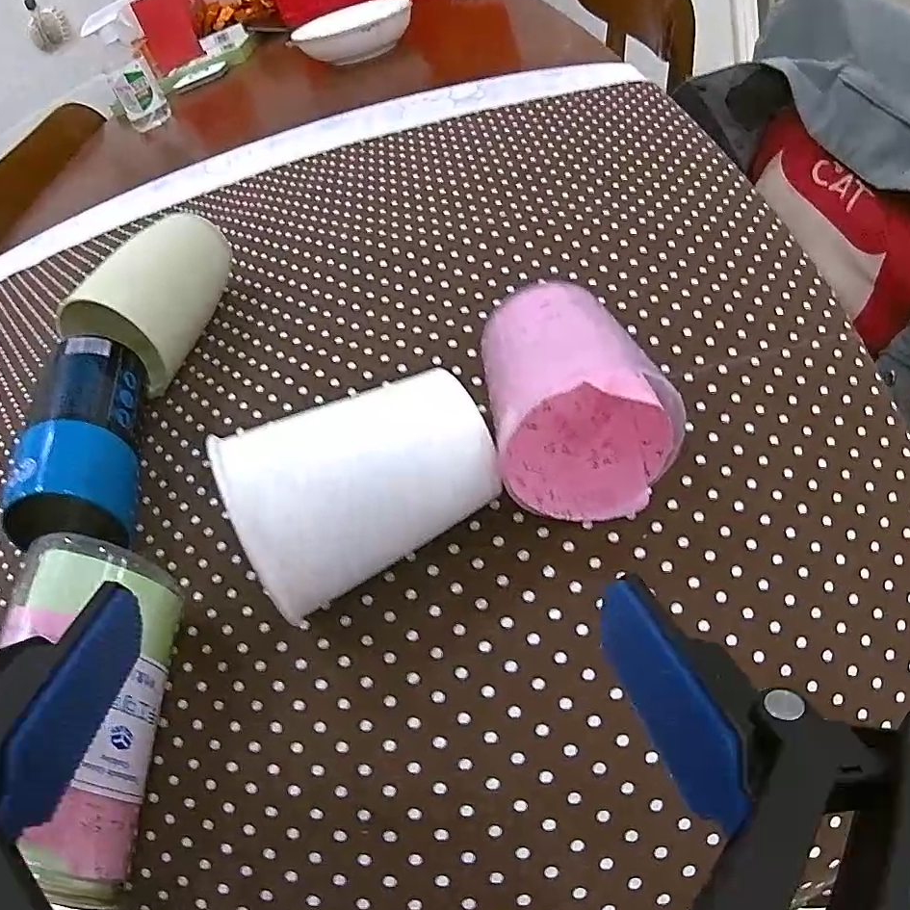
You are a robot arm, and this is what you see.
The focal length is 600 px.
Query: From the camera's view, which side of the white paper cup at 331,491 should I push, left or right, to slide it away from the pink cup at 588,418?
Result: right
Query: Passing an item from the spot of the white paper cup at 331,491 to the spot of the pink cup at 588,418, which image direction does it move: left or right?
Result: right
